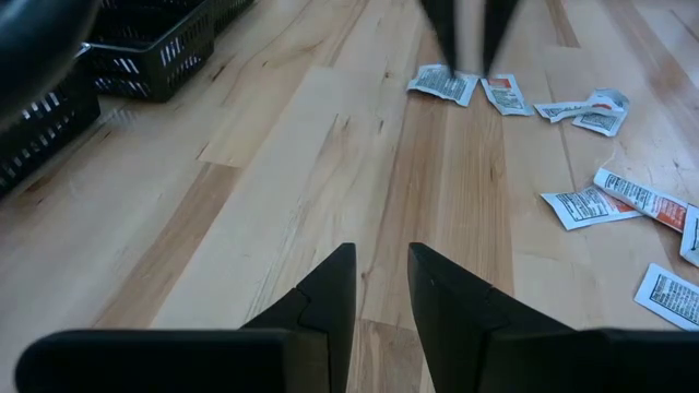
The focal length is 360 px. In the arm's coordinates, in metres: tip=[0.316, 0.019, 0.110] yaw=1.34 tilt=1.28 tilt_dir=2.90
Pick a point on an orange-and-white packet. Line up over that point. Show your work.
Orange-and-white packet: pixel (659, 205)
Going straight down, the gripper lands at: (372, 384)
Error right in the image ~ 0.188 m
Error up in the image ~ 0.101 m
Image right, in the arm's axes = (cos(yaw), sin(yaw)) = (cos(1.34), sin(1.34)) = (0.229, 0.973)
Image up, in the arm's axes = (-sin(yaw), cos(yaw)) = (-0.973, 0.229)
Move = error right * image right + error up * image up = 0.188 * (0.229, 0.973) + 0.101 * (-0.973, 0.229) = (-0.055, 0.206) m
New position = tip + move = (0.316, 0.019) + (-0.055, 0.206) = (0.261, 0.225) m
Length of the move = sqrt((-0.055)**2 + 0.206**2) = 0.213 m
Lined up before moving (within 0.02 m)? 0.213 >= 0.02, so no
